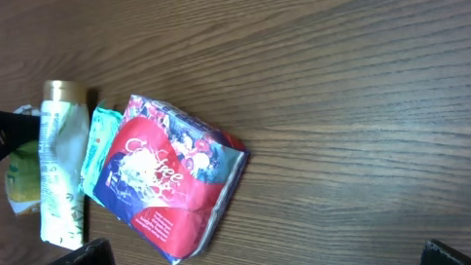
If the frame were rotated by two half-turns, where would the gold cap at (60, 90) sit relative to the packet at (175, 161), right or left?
left
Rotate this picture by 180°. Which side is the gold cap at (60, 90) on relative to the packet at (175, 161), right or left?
right
